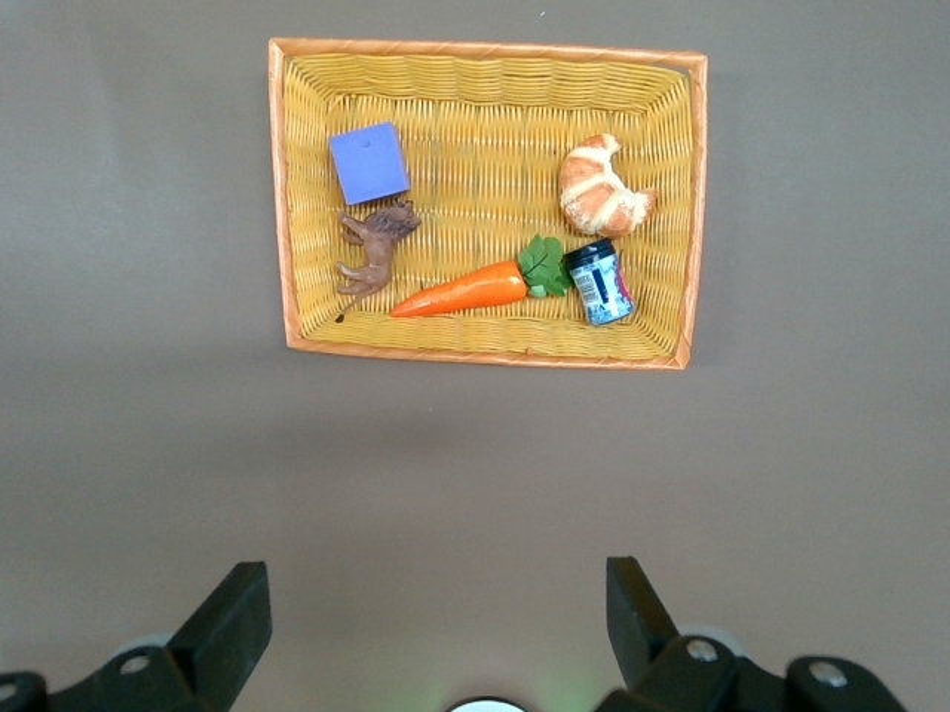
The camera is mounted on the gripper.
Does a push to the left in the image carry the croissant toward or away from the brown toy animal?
toward
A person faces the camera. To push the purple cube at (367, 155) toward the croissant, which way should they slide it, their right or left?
left
